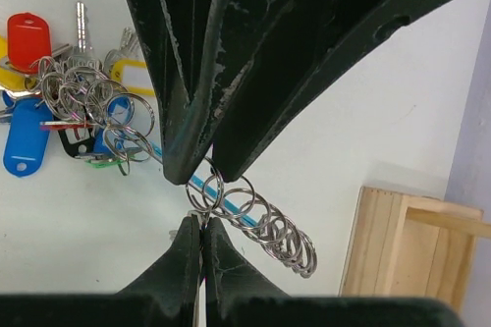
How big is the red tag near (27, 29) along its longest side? 3.5 centimeters end to end.
